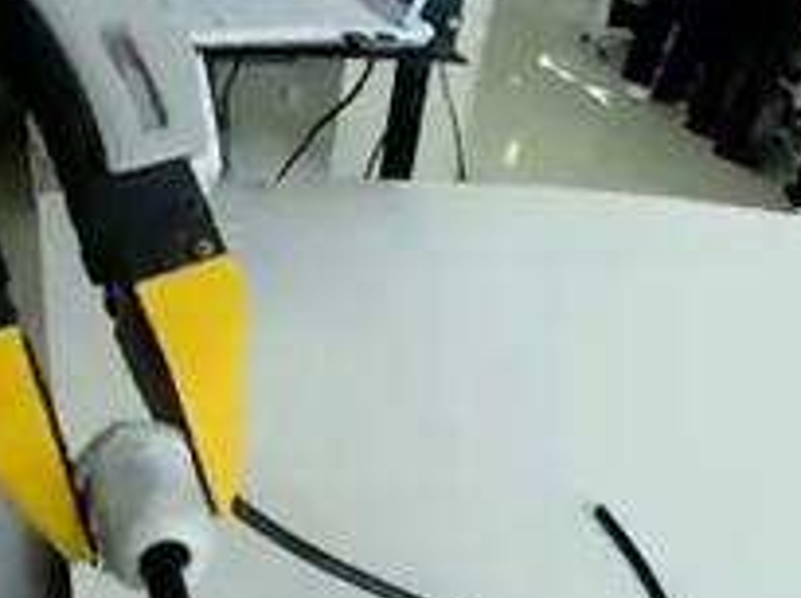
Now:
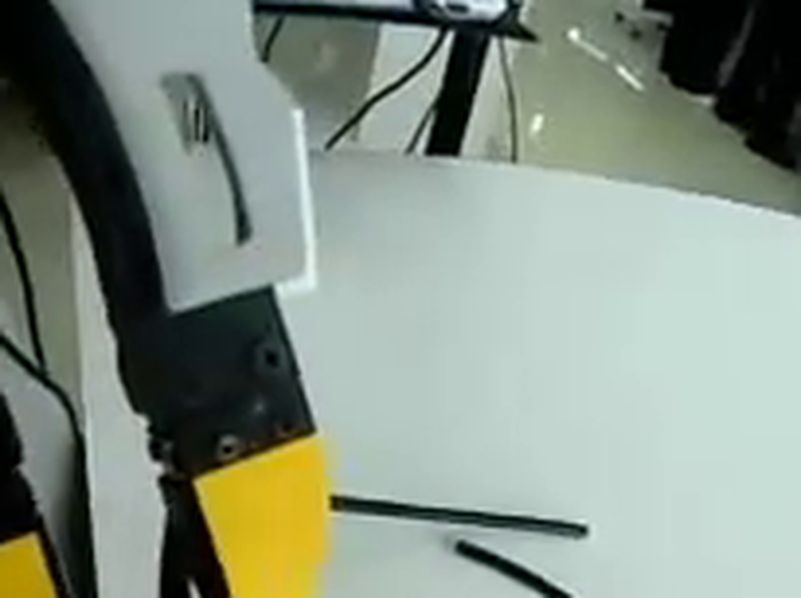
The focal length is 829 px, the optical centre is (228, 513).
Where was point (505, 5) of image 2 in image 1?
[435, 32]
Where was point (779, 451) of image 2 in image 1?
[725, 424]
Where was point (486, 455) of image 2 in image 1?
[431, 444]
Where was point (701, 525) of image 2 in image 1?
[646, 496]
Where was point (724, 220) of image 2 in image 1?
[670, 214]
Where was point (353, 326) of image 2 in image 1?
[303, 339]
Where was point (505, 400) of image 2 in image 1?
[449, 395]
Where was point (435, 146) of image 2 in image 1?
[386, 174]
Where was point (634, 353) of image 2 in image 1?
[577, 345]
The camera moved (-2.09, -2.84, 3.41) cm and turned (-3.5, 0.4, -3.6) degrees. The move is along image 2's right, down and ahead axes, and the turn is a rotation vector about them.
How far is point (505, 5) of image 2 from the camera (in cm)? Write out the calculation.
Match in image 1: (435, 32)
Lens distortion: too large to triangulate
Depth ≈ 48.8 cm
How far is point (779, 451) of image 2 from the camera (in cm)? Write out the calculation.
Match in image 1: (725, 424)
Lens distortion: too large to triangulate
Depth ≈ 45.6 cm
